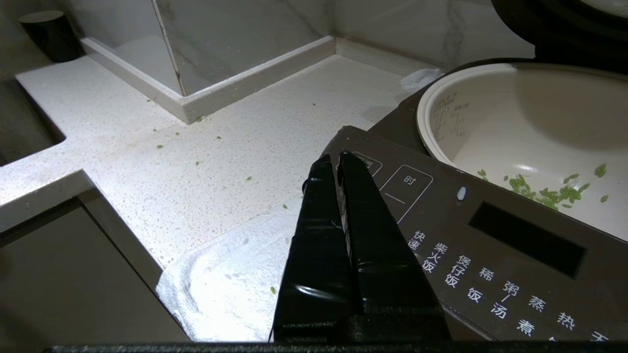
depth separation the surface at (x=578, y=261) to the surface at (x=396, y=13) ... 507 mm
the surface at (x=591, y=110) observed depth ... 307 mm
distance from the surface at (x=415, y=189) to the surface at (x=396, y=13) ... 593 mm
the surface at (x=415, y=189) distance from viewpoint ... 160 mm
